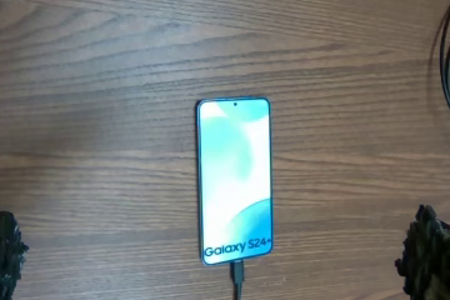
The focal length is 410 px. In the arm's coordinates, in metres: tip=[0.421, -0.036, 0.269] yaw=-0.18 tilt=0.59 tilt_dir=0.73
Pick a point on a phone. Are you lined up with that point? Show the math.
Phone: at (234, 124)
Spot straight below the gripper: (95, 128)
Offset right in the image: about 0.127 m
Offset up in the image: about 0.002 m
Image right, in the arm's axes = (cos(yaw), sin(yaw)) = (cos(-0.18), sin(-0.18)) = (0.984, -0.179)
Image up, in the arm's axes = (-sin(yaw), cos(yaw)) = (0.179, 0.984)
Move = offset right * image right + offset up * image up = 0.127 * (0.984, -0.179) + 0.002 * (0.179, 0.984) = (0.125, -0.021) m
Target = tip + move = (0.421, -0.036) + (0.125, -0.021) = (0.546, -0.057) m
Distance to move = sqrt(0.125^2 + (-0.021)^2) = 0.127 m
Lined up (within 0.02 m)? 0.127 >= 0.02, so no
